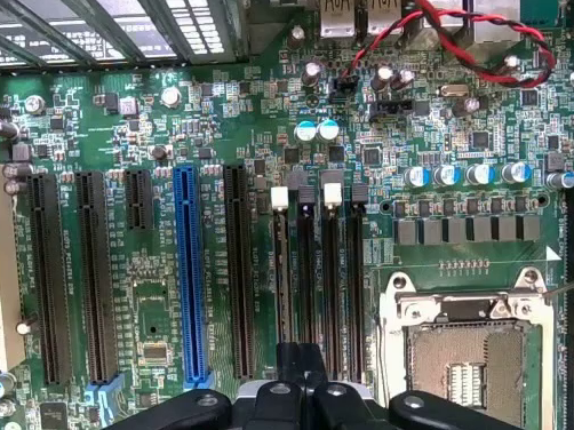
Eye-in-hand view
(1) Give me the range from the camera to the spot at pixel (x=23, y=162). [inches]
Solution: 7.3 in
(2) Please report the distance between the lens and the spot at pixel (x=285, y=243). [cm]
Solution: 18.8 cm
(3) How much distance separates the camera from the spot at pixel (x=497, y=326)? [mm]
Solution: 196 mm
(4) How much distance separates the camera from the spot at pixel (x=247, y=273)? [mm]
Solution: 185 mm
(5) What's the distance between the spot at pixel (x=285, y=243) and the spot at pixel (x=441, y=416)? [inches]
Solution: 4.0 in
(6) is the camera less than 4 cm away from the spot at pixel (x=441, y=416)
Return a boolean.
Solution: False
